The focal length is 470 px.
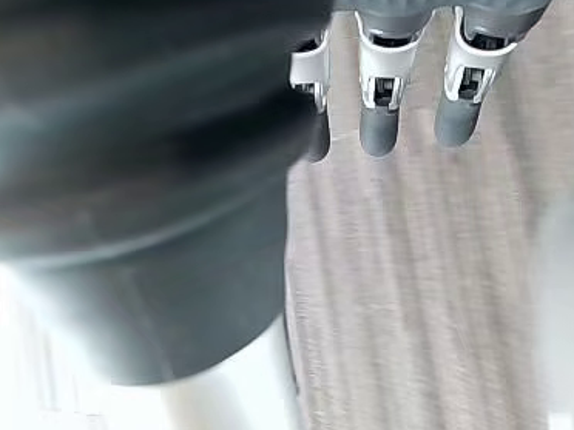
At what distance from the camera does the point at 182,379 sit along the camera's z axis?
0.071 m

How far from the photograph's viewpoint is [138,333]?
6.6 cm

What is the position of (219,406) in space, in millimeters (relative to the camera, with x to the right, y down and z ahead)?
(-10, 29, 73)

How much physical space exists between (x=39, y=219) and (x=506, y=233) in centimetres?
53.0

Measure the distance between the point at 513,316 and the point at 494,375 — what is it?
0.076 m

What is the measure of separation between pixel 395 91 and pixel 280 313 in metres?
0.110

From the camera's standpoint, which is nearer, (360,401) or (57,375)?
(360,401)

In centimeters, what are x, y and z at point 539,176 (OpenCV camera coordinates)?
(27.6, -4.2, 47.8)

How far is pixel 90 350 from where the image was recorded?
0.223ft

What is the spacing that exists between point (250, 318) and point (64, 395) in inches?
48.41

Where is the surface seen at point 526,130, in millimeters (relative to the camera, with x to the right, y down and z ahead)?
(265, -94, 481)

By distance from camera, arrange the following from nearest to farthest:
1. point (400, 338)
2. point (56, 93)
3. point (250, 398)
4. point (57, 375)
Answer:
point (56, 93), point (250, 398), point (400, 338), point (57, 375)

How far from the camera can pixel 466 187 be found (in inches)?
20.92

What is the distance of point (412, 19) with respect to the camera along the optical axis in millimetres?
121

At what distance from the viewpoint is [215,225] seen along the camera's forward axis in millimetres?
63

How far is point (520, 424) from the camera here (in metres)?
0.514

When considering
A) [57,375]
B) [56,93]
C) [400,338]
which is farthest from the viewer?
[57,375]

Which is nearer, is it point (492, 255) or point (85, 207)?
point (85, 207)

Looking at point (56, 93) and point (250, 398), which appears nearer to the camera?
point (56, 93)

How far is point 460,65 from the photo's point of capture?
6.17 inches

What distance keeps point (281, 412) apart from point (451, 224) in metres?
0.510

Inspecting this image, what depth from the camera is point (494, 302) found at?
0.522 metres
